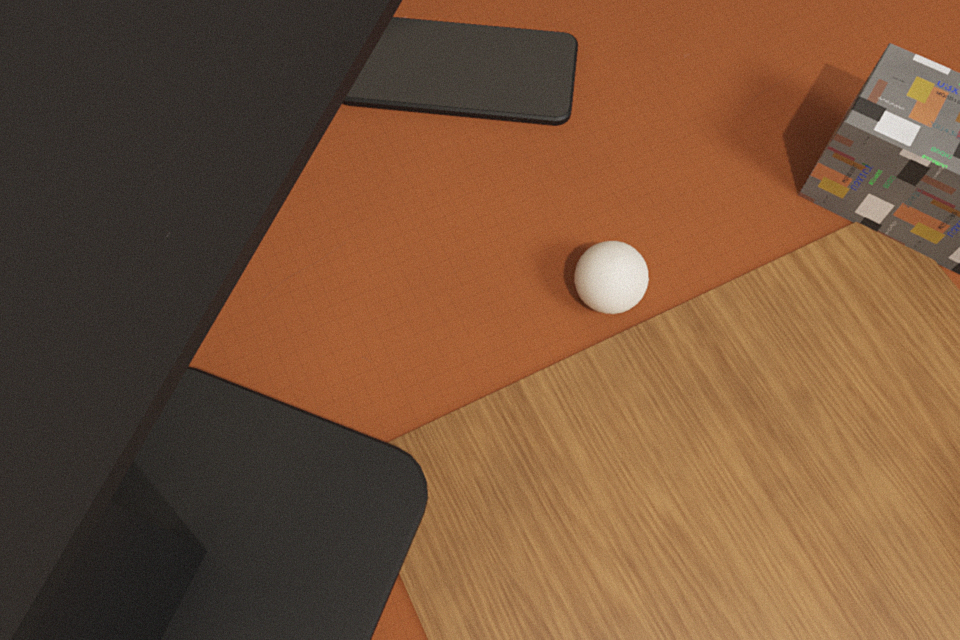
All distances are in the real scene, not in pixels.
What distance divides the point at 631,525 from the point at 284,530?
6.83 inches

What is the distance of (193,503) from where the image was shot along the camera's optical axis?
1.338 feet

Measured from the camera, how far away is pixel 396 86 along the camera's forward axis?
523mm

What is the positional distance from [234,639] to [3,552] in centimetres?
17.4

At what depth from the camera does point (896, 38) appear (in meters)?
0.548

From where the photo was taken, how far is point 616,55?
54.4 cm

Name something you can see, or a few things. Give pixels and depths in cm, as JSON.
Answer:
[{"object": "phone", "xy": [470, 72], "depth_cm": 52.8}]

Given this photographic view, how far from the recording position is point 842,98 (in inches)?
20.75

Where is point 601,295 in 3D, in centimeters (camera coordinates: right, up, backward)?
(6.5, 1.3, -43.6)

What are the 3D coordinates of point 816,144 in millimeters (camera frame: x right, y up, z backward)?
(212, 110, -512)

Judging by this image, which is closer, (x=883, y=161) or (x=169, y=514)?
(x=169, y=514)

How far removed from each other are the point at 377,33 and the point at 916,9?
16.10 inches

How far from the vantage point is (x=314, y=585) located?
39.1 cm

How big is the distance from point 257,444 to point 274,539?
0.050 m

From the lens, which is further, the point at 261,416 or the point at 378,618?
the point at 261,416

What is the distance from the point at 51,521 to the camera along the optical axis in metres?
0.247

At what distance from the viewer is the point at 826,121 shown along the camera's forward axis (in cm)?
52.0

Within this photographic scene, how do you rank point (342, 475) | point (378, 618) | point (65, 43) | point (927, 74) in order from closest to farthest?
point (65, 43) < point (378, 618) < point (342, 475) < point (927, 74)
